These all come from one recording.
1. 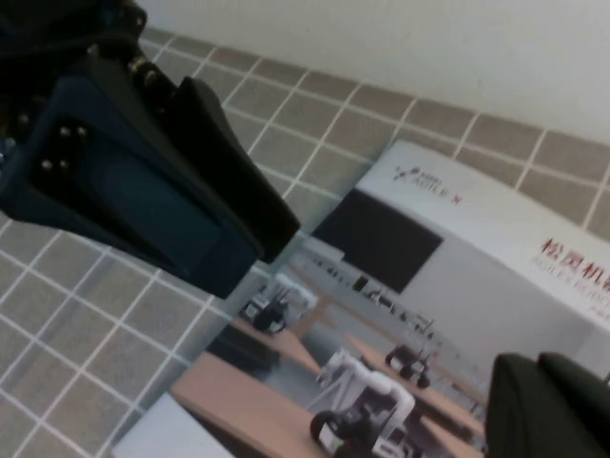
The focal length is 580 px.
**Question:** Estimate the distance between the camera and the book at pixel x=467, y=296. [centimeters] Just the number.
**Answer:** 37.7

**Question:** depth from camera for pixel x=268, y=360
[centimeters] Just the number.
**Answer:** 37.2

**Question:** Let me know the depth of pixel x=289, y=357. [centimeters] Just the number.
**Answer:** 37.1

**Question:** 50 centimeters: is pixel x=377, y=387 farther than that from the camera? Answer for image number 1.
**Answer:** No.

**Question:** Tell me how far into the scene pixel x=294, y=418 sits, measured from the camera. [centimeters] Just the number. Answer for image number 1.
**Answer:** 35.1

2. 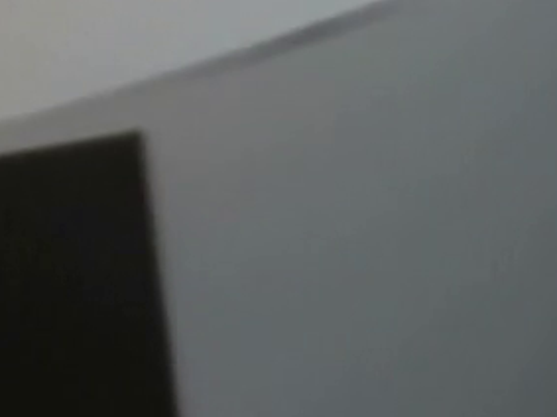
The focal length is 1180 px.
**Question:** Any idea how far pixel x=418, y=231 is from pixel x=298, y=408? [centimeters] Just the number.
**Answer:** 2.4

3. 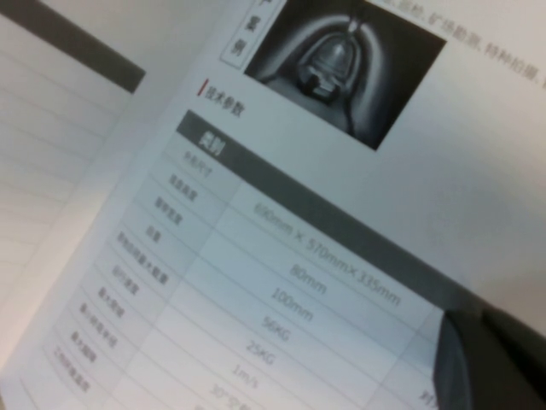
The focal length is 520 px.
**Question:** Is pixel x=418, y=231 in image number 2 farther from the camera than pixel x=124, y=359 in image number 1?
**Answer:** No.

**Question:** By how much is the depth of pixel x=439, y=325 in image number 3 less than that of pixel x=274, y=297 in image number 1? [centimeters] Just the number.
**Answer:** 27.6

